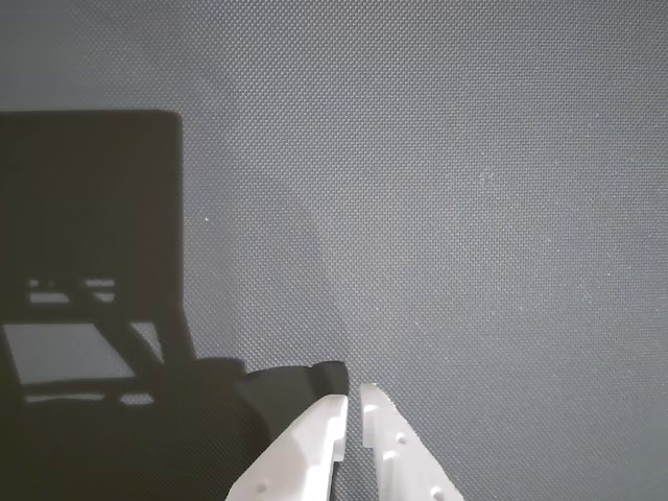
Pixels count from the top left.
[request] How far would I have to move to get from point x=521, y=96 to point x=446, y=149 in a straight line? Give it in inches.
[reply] 1.0 inches
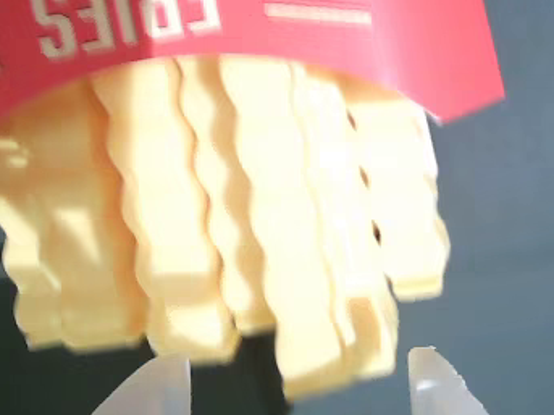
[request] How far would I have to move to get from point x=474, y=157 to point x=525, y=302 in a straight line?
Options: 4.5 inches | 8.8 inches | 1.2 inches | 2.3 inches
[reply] 1.2 inches
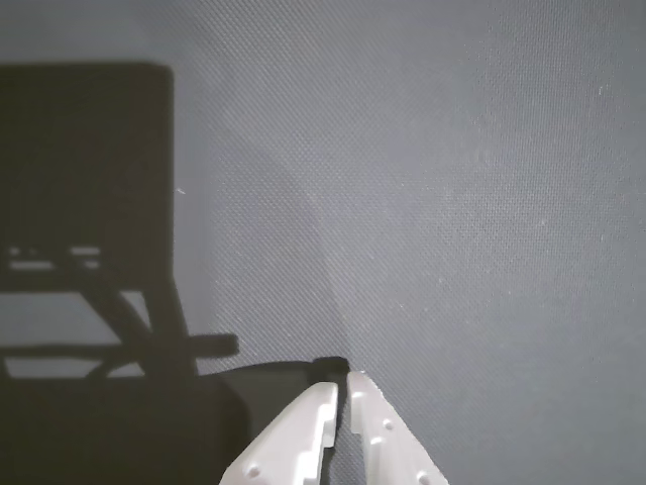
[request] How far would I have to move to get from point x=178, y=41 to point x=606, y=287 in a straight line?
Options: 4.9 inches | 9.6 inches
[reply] 4.9 inches
